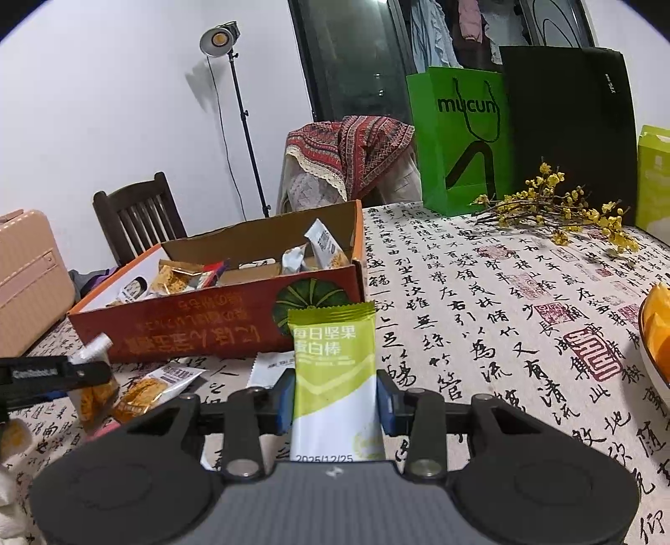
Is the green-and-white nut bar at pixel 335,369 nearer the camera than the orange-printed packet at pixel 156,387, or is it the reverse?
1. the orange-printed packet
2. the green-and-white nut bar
2
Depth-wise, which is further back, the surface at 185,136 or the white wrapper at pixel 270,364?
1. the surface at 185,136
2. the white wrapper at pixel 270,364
1
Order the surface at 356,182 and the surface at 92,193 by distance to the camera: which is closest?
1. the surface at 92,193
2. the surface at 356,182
1
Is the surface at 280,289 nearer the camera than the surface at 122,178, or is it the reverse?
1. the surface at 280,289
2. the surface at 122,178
1
